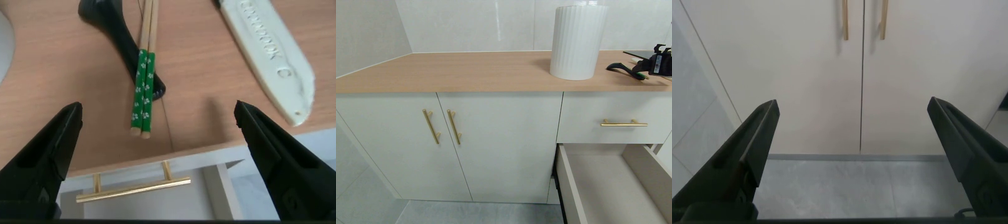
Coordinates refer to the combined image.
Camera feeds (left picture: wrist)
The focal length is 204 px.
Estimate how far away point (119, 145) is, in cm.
16.0
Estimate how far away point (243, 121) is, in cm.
11.8
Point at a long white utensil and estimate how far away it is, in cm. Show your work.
Pixel: (270, 56)
Endpoints: (250, 67), (295, 41)
Apparent span = √((295 − 250)² + (67 − 41)²) = 52 px
Physical span ≈ 4.7 cm
Distance = focal length × physical span ÷ apparent span = 204 × 4.7 ÷ 52 = 18.4 cm
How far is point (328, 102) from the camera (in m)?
0.163
